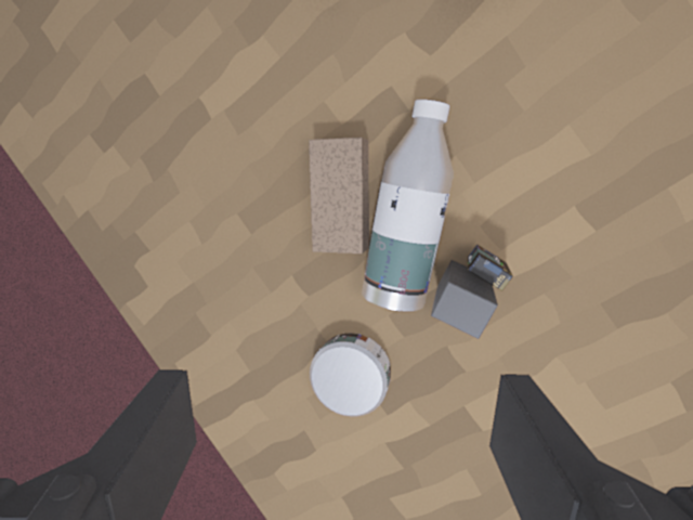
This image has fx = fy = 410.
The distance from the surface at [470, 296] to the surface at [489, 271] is 0.038 meters.
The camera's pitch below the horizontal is 71°.
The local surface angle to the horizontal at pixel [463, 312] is 0°.
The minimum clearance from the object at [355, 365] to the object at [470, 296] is 0.090 meters.
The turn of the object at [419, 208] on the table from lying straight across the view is 80°.
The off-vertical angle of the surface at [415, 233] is 69°.
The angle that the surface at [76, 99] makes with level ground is 0°.
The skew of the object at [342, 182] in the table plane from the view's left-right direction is 89°.
